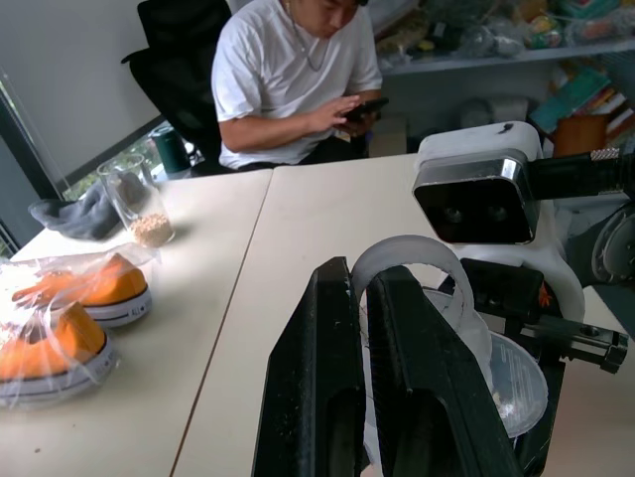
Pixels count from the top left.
Point (477, 20) nearer to the lens than point (498, 307)? Write 1 for yes and 0 for no. Answer: 0
Determine whether point (341, 276) is located at a distance greater than 2 in from the camera. Write 1 for yes and 0 for no. Answer: 1
In the actual world, point (30, 142) is how far from point (100, 304)? Answer: The distance is about 31.0 in.
What's the camera's distance to point (293, 100)? Answer: Maybe 41.9 in.
Which one is farther, camera-wise: point (30, 142) or point (476, 251)? Answer: My answer is point (30, 142).
Camera distance of point (100, 304)? Answer: Estimated at 15.9 in.
What's the spatial distance between point (498, 307) and point (477, 20)? Answer: roughly 63.5 in
